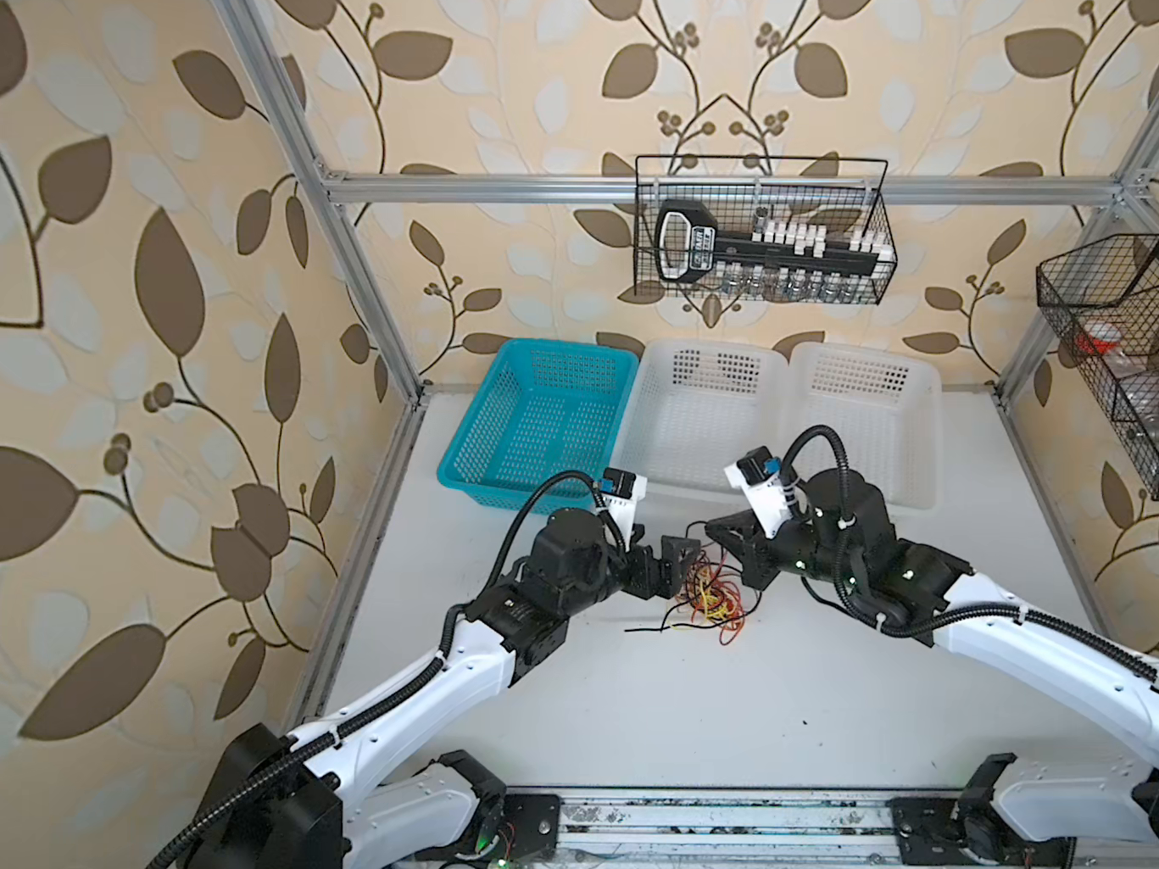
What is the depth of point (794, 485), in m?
0.65
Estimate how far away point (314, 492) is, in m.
0.95
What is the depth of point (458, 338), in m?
1.18
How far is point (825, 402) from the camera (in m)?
1.19
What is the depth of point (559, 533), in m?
0.60
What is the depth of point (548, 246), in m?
1.02
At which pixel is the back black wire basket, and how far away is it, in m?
(708, 227), 0.831 m
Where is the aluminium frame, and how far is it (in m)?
(349, 236), 0.998 m
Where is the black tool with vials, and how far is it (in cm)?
(786, 258), 83.8 cm
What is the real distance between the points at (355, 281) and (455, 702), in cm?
80.0
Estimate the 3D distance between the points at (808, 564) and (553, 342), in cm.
72.4
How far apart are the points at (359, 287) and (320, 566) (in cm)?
46.3
